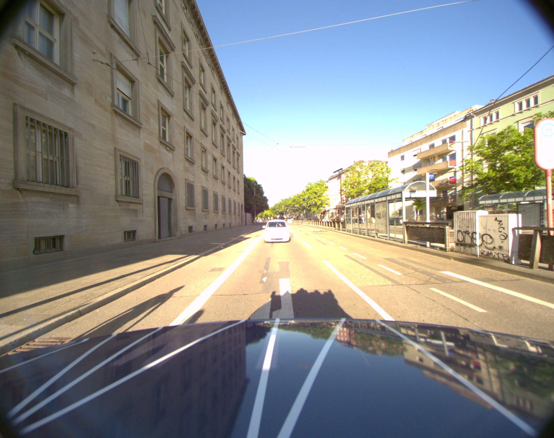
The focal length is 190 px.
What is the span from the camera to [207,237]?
1608 cm

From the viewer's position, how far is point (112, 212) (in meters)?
8.71

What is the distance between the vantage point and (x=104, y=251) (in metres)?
8.22

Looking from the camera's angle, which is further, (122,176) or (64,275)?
(122,176)

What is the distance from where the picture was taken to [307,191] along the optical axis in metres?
64.7

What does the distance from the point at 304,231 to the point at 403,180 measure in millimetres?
29426

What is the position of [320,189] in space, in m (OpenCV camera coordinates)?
(13.81, -10.28, 63.92)

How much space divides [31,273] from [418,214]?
4585 cm

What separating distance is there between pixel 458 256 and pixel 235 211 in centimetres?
2932

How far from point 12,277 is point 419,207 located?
4048 centimetres

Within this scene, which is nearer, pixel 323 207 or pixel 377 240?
pixel 377 240

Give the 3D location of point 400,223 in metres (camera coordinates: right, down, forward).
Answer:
(20.38, 0.44, 32.49)

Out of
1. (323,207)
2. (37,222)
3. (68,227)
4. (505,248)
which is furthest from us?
(323,207)

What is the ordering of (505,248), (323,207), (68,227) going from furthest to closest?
(323,207) > (68,227) > (505,248)

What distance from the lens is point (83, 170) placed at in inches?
293

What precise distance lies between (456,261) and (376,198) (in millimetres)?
6540

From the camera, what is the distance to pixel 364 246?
35.0 feet

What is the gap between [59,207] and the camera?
6595 mm

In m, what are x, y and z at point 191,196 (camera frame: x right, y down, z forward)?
(-7.31, -2.09, 16.39)

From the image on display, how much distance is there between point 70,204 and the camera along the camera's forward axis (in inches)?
275

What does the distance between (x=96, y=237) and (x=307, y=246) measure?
381 inches

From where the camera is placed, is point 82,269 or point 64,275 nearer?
point 64,275

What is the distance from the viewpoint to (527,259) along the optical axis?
16.2 ft
